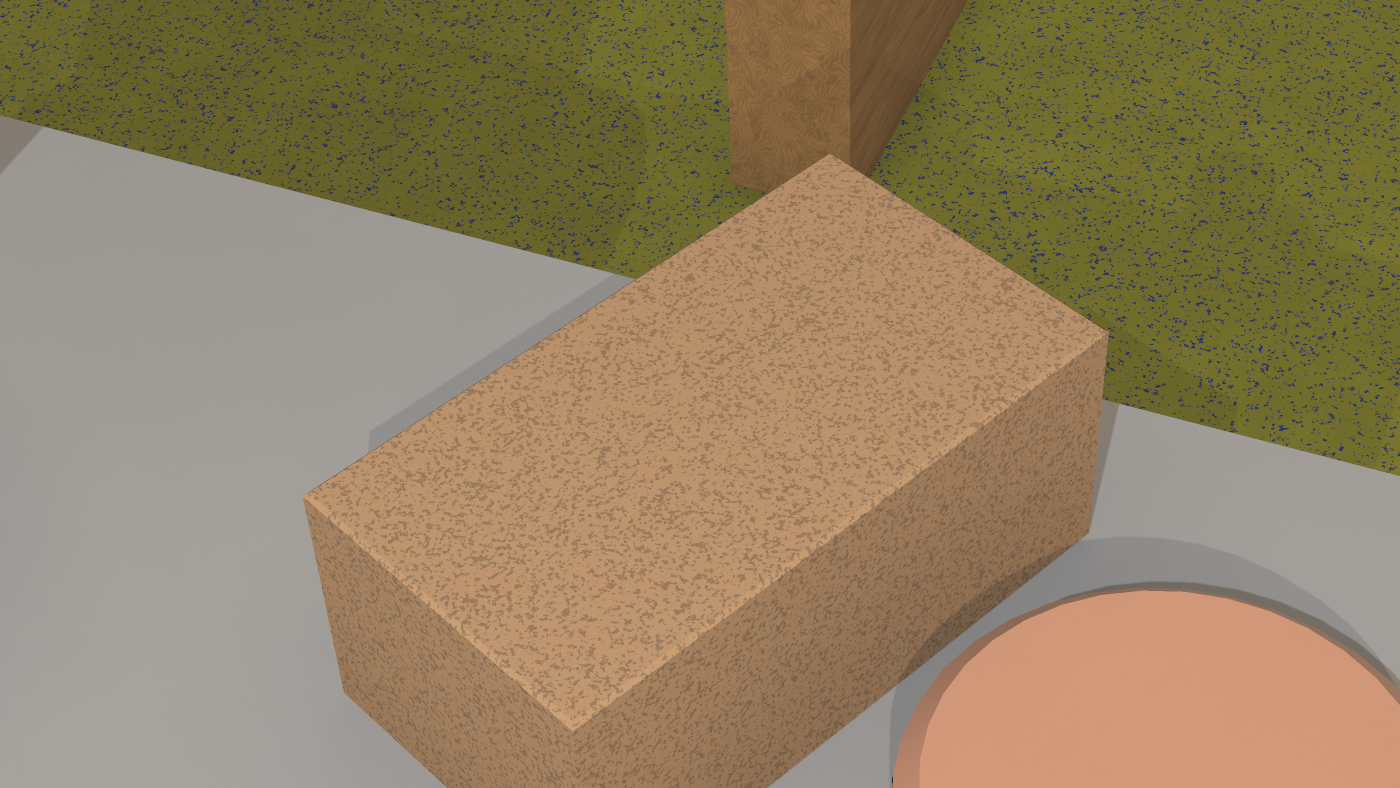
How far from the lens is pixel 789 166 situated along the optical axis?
5.980 ft

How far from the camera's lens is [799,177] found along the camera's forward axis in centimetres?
47.5

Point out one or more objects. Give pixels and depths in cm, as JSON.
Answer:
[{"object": "box", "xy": [715, 503], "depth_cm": 42.1}]

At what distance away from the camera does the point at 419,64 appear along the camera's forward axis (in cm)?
196.8

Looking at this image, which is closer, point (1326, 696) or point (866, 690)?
point (1326, 696)

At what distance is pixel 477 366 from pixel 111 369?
2.82 inches

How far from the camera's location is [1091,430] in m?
0.460

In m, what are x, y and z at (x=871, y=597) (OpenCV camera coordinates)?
(0.028, 0.033, 0.435)

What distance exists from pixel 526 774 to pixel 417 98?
1.560 meters

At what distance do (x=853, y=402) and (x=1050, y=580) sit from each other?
0.063m

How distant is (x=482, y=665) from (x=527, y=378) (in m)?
0.057

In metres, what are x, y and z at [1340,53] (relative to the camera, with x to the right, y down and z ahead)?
(0.463, -0.246, 1.938)

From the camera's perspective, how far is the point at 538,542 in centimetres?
41.6

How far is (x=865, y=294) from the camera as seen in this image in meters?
0.453

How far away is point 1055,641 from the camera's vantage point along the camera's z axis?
42.0cm

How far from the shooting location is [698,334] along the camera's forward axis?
0.448 meters

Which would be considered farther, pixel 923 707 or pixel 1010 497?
pixel 1010 497

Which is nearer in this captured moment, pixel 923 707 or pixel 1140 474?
pixel 923 707
